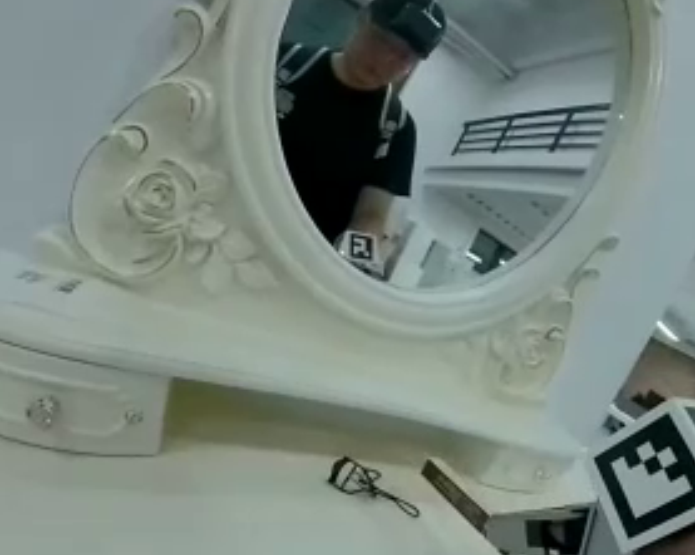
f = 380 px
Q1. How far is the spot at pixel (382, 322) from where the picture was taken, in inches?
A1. 18.1 in

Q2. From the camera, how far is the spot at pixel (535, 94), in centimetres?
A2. 489.7 cm

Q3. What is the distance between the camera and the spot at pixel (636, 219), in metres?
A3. 0.536 m

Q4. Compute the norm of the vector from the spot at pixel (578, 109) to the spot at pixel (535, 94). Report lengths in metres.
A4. 0.918 m

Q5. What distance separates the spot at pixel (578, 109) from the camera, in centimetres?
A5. 412.5 cm

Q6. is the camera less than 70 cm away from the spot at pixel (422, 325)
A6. Yes

